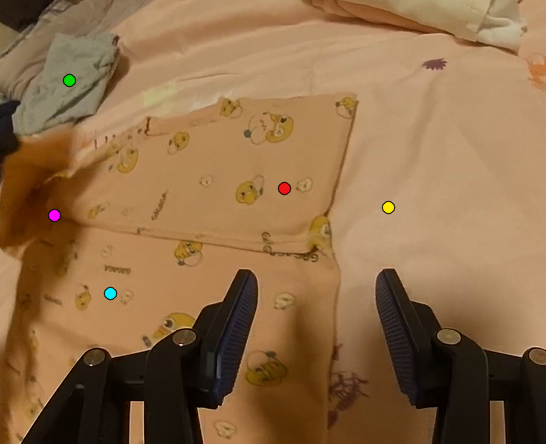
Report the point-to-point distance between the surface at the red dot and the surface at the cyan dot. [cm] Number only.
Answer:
17.5
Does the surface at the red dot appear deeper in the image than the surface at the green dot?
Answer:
No.
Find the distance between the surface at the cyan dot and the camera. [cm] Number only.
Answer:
24.6
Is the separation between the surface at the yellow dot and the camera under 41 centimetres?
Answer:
Yes.
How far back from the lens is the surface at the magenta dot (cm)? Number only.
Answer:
34.5
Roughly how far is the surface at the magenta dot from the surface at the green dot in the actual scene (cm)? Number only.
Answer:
33.8
